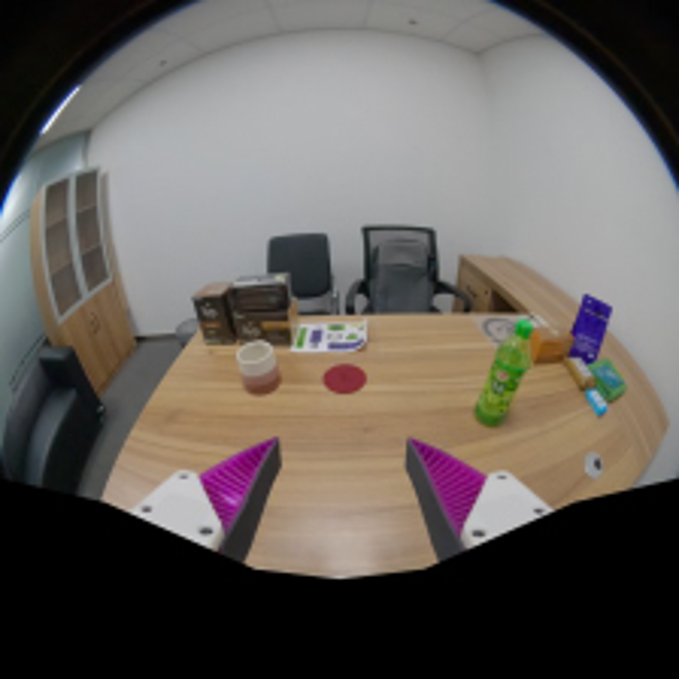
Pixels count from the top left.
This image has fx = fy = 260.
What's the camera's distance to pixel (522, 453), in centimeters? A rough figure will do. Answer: 35 centimeters
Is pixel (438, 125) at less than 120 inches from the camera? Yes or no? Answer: yes
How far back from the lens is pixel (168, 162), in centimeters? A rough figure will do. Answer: 129 centimeters
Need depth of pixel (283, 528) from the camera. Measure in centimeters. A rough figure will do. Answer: 28 centimeters
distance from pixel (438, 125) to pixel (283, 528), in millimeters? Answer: 2072 millimeters
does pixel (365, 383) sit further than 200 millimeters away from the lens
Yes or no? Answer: yes
